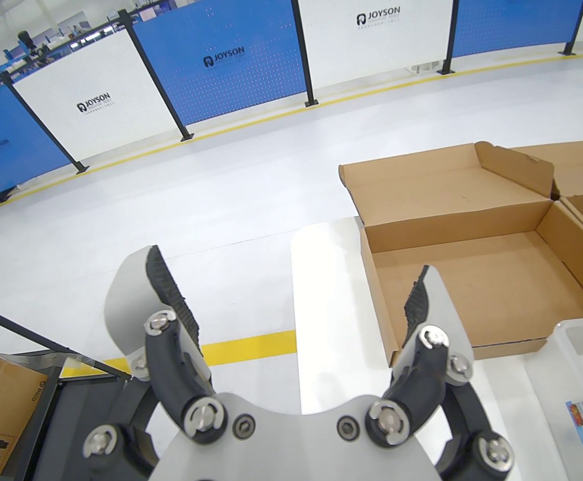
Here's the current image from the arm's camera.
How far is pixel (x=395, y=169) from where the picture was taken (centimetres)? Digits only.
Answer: 57.5
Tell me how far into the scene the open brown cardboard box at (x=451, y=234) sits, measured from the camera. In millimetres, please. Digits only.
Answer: 433
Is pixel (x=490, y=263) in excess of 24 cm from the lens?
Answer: Yep.
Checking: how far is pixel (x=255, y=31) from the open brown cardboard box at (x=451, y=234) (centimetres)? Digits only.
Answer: 253.2
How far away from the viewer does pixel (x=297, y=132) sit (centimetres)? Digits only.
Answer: 223.8
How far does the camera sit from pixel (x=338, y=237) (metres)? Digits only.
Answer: 0.511
